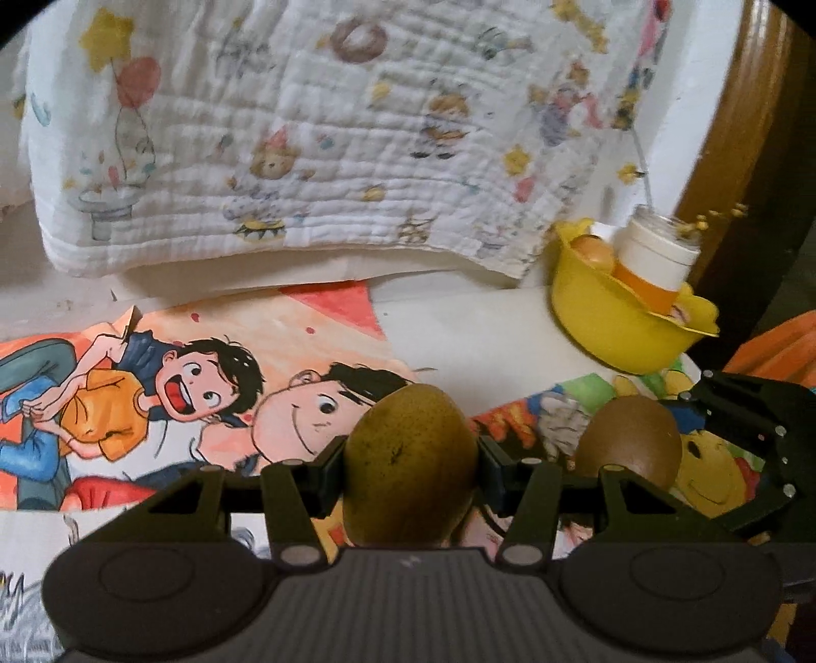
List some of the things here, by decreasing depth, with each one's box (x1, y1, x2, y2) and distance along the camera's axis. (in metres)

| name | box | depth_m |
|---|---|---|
| yellow plastic bowl | [551, 219, 719, 375] | 0.324 |
| white plastic jar | [613, 205, 700, 315] | 0.297 |
| orange cloth | [60, 369, 148, 461] | 0.185 |
| white patterned cloth | [23, 0, 666, 278] | 0.129 |

